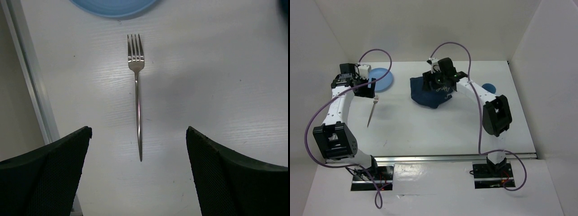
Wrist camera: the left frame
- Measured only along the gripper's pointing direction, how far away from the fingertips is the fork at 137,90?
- About 0.135 metres
